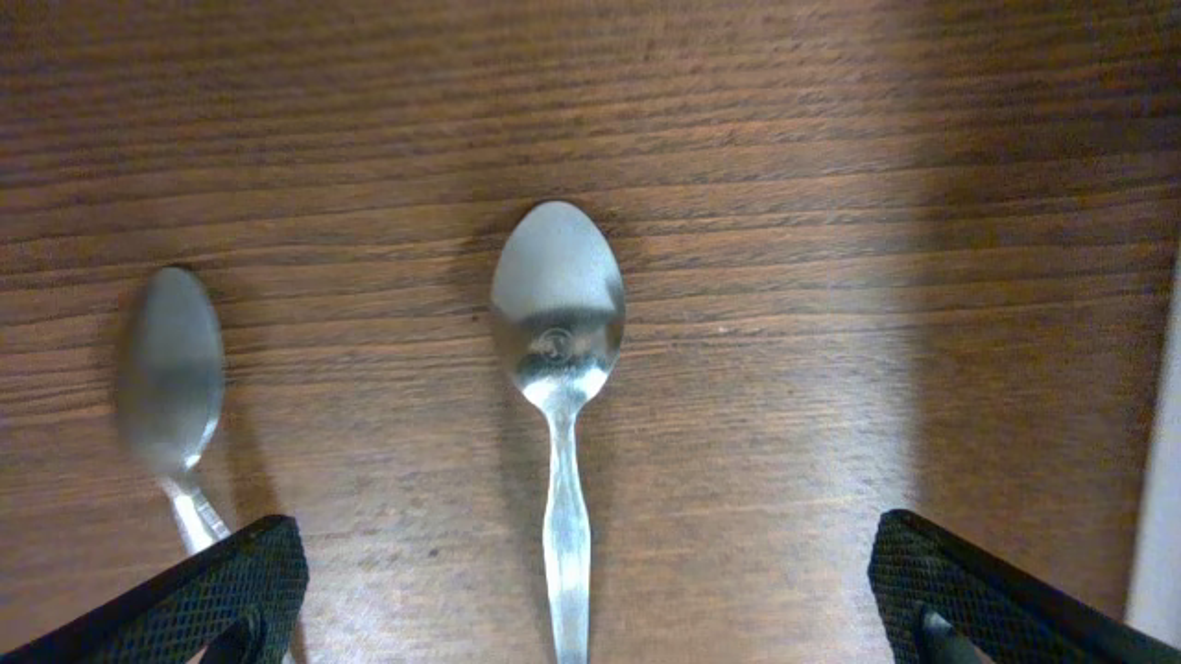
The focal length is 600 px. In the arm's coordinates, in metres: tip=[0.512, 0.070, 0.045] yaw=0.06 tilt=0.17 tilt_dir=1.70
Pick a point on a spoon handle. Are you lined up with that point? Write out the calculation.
Spoon handle: at (567, 526)
Where the gripper would land: (590, 417)
Offset right in the picture ≈ -0.006 m
Offset up in the picture ≈ -0.027 m
Picture right, in the arm's axes = (cos(yaw), sin(yaw)) = (cos(0.06), sin(0.06)) = (0.998, 0.060)
Picture up, in the arm's axes = (-sin(yaw), cos(yaw)) = (-0.060, 0.998)
Move = offset right · picture right + offset up · picture up = -0.006 · (0.998, 0.060) + (-0.027) · (-0.060, 0.998) = (-0.004, -0.027) m
Goal = tip + move = (0.512, 0.070) + (-0.004, -0.027) = (0.508, 0.043) m
Distance to move = √((-0.004)² + (-0.027)²) = 0.027 m
Lined up (within 0.02 m)? 0.027 ≥ 0.02, so no
